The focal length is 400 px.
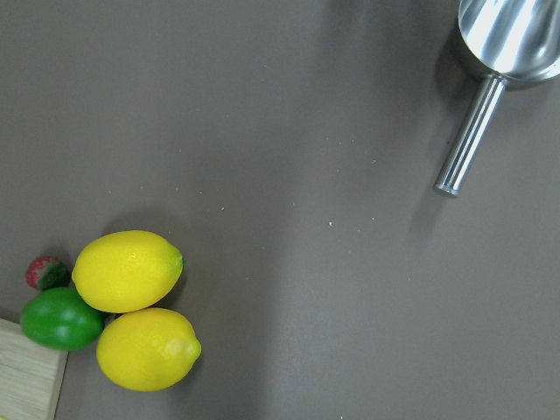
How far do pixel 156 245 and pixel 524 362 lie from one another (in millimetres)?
327

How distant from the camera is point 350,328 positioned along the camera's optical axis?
0.359 meters

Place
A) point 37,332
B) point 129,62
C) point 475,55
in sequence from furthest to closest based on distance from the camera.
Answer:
point 129,62, point 37,332, point 475,55

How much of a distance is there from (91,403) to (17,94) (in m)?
0.301

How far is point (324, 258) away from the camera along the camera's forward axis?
35.9 centimetres

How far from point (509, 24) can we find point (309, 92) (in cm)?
16.5

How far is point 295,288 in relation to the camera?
36.2cm

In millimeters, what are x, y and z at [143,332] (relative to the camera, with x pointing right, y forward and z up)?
(-108, 318, -98)

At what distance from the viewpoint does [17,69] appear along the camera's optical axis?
0.378 meters

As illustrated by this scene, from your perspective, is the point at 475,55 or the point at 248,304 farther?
the point at 248,304

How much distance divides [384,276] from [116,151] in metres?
0.267

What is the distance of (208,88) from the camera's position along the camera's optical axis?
362mm

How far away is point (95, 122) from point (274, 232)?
0.634ft

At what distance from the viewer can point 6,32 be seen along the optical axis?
1.239 ft

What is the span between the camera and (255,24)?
1.167 feet

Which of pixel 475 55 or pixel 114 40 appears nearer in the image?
pixel 475 55

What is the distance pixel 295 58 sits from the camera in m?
0.354

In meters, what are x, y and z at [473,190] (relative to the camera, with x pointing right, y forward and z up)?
(0.164, 0.344, 0.016)

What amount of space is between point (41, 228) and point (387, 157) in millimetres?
326

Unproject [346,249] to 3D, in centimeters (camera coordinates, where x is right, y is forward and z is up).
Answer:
(5.8, 35.6, -3.6)

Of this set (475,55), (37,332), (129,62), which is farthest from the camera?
(129,62)

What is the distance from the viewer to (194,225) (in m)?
0.368

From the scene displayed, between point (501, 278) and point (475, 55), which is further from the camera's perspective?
point (501, 278)
